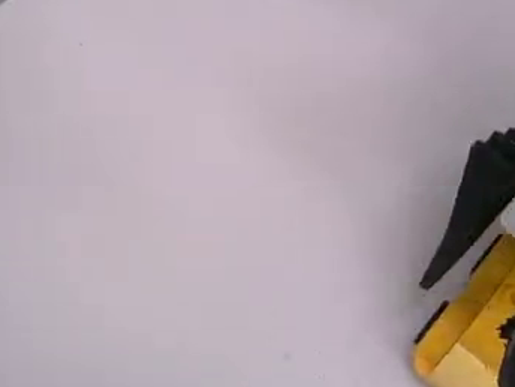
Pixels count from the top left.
State the gripper-frame displacement from the fingertips to the yellow block. Round it.
4 inches right, then 5 inches down, then 5 inches forward
